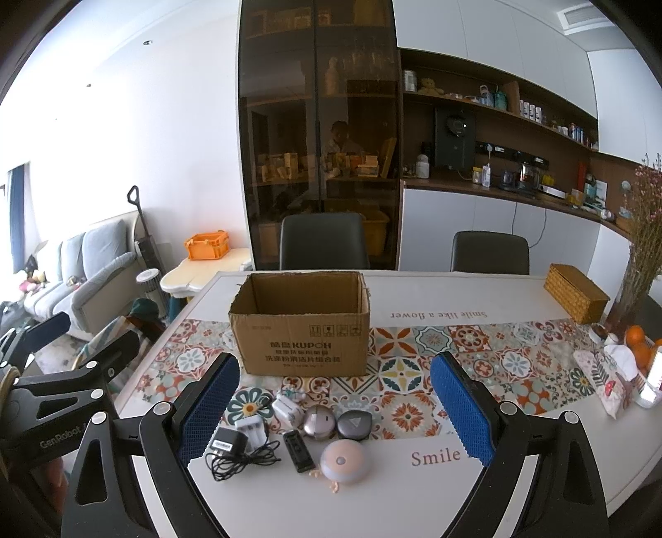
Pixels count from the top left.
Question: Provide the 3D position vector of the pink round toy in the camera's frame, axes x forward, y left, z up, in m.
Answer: (0.286, -0.011, -0.239)

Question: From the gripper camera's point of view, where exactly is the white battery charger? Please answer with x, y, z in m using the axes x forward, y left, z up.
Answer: (0.355, 0.135, -0.231)

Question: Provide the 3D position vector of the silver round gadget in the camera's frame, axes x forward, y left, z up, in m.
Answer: (0.350, 0.025, -0.210)

